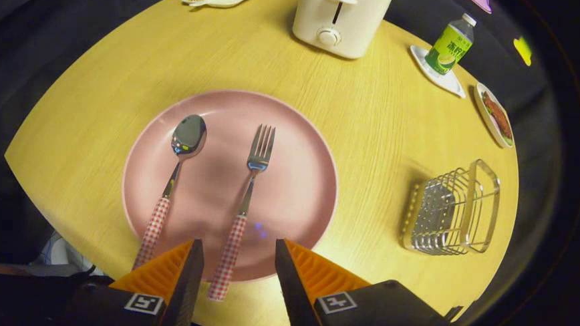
| the spot at 375,114 camera range | 28.2 centimeters |
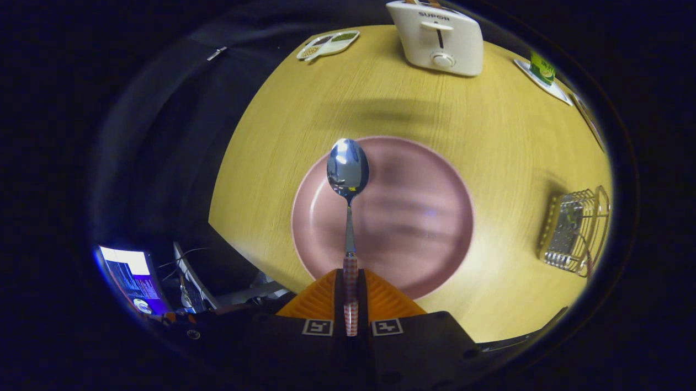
| the spot at 473,276 camera range | 14.7 centimeters |
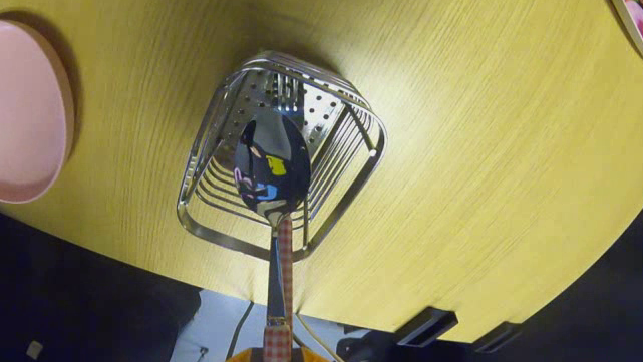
| the spot at 315,50 camera range | 20.2 centimeters |
